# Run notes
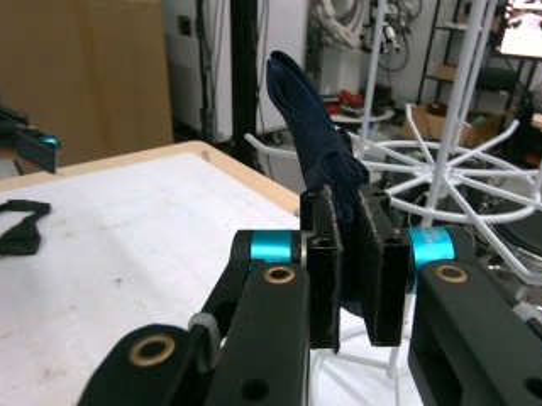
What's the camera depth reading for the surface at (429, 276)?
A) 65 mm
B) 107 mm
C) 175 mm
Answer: A) 65 mm
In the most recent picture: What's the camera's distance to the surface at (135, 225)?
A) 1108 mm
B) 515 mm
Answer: B) 515 mm
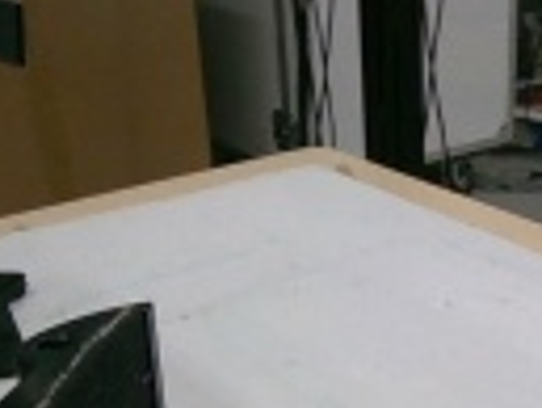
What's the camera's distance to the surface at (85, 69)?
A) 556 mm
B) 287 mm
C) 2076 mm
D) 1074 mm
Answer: C) 2076 mm
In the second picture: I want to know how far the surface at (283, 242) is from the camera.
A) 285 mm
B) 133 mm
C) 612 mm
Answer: C) 612 mm
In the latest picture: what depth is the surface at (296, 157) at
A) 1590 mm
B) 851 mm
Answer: B) 851 mm
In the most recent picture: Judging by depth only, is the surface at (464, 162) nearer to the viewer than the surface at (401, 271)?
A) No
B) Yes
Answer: A) No
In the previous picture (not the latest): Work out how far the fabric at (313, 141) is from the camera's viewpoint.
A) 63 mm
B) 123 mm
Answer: B) 123 mm
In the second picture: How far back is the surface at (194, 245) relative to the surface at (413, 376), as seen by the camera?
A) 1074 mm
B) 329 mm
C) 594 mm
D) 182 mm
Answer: D) 182 mm
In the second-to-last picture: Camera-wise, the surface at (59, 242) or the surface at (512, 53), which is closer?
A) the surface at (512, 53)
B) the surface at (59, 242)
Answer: B) the surface at (59, 242)
